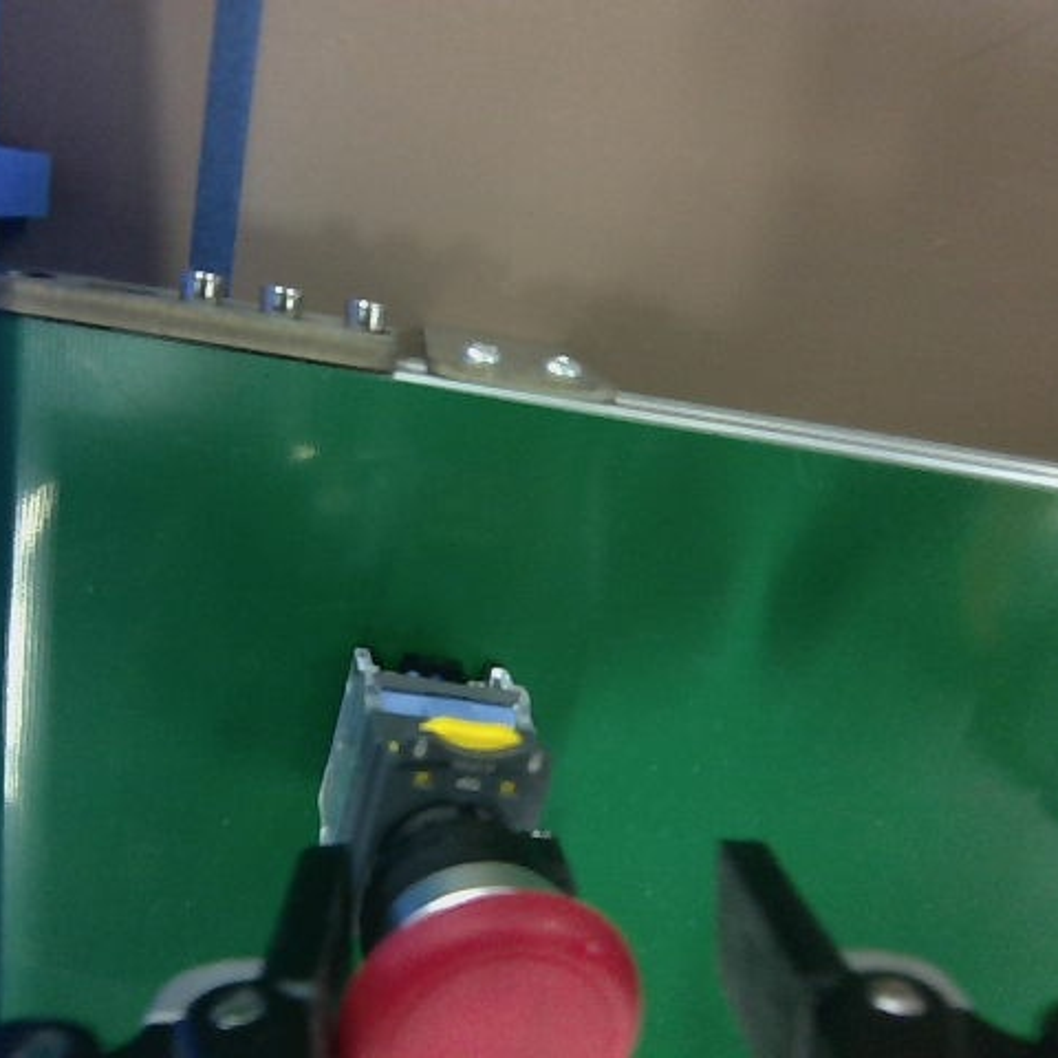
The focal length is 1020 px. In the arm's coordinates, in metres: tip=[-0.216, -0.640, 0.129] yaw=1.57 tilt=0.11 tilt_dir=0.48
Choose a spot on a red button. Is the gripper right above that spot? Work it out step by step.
Red button: at (512, 975)
Where the gripper would land: (530, 899)
Offset right in the picture ~ -0.005 m
Offset up in the picture ~ 0.000 m
Picture right, in the arm's axes = (cos(yaw), sin(yaw)) = (cos(1.57), sin(1.57)) = (0.001, 1.000)
Picture up, in the arm's axes = (-sin(yaw), cos(yaw)) = (-1.000, 0.001)
Move = offset right * picture right + offset up * picture up = -0.005 * (0.001, 1.000) + 0.000 * (-1.000, 0.001) = (0.000, -0.005) m
Target = tip + move = (-0.216, -0.640) + (0.000, -0.005) = (-0.216, -0.645) m
Distance to move = sqrt(0.000**2 + (-0.005)**2) = 0.005 m
Lined up (within 0.02 m)? 0.005 < 0.02, so yes
